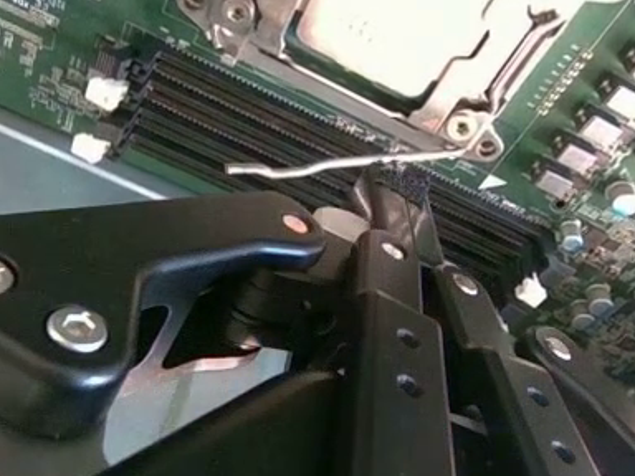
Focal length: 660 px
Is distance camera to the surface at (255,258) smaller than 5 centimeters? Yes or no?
no
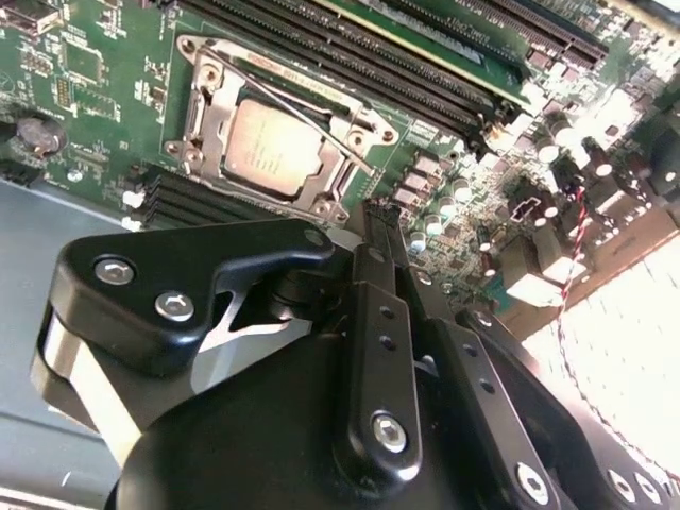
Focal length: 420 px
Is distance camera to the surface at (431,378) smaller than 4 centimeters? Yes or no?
no
